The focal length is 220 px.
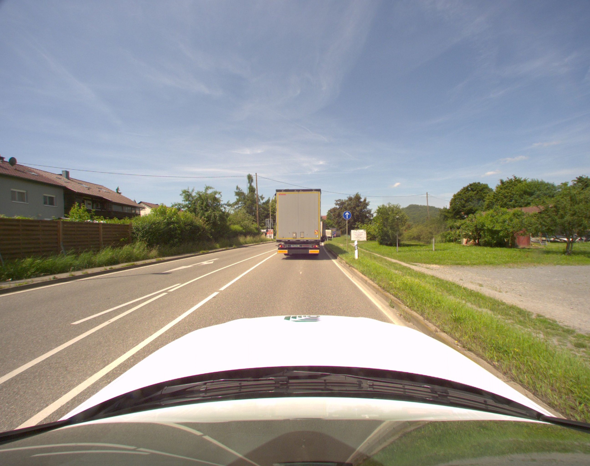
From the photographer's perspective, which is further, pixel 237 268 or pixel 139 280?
pixel 237 268

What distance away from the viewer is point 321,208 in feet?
40.5

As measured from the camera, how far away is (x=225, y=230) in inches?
982

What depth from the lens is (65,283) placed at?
274 inches

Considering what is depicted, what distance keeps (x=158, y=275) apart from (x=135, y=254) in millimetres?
4821

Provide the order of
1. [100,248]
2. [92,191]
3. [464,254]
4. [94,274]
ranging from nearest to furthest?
[94,274]
[100,248]
[464,254]
[92,191]

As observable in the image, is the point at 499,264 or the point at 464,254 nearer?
the point at 499,264

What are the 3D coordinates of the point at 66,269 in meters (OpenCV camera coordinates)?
(-8.93, 1.44, 8.49)

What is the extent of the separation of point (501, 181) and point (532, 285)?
170 ft

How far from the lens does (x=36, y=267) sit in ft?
25.2

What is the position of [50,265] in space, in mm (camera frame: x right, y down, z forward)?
(-9100, 1225, 8087)

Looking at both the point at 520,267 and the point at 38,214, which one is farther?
the point at 38,214

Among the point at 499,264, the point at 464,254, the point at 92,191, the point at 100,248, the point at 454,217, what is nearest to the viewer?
the point at 100,248

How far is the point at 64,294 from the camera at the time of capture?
18.7ft

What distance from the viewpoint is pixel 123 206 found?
3289 centimetres

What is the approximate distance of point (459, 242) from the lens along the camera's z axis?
25345 millimetres

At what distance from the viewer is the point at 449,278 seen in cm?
845

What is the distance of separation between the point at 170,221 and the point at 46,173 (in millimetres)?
28432

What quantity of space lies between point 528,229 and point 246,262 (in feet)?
62.0

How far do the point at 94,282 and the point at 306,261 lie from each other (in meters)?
8.50

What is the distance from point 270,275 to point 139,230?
10032mm

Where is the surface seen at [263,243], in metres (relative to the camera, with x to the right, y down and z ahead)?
(-5.03, 1.61, 31.37)

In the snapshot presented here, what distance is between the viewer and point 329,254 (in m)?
15.9
